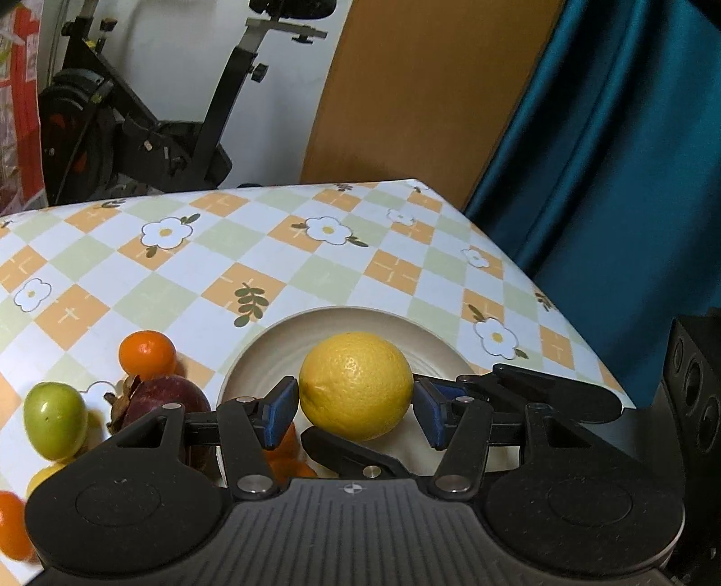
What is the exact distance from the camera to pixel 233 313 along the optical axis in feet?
0.860

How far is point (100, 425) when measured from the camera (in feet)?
0.534

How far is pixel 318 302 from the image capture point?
0.978 feet

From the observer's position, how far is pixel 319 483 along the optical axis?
2.43 inches

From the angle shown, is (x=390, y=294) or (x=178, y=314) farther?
(x=390, y=294)

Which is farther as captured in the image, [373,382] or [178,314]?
[178,314]

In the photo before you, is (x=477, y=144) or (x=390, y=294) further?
(x=477, y=144)

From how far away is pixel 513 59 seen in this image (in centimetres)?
40.2

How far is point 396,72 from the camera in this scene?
0.438m

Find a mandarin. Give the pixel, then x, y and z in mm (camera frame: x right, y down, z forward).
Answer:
(146, 355), at (-130, 32, 180)

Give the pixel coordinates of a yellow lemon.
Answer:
(356, 385)

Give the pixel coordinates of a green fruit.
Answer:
[54,418]

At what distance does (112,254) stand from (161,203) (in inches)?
4.00

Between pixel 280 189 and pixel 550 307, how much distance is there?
0.406m

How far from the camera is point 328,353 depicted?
0.148 metres

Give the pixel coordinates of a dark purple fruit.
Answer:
(166, 396)

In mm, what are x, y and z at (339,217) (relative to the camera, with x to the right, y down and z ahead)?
(-19, -108, 409)

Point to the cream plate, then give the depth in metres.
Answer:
[361, 316], 0.266 metres

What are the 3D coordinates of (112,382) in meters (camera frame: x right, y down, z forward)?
(-0.168, 0.054, 0.186)

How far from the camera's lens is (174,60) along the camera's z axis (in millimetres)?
803

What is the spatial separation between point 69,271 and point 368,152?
19.19 inches

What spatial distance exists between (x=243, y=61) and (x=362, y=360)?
85.1 cm
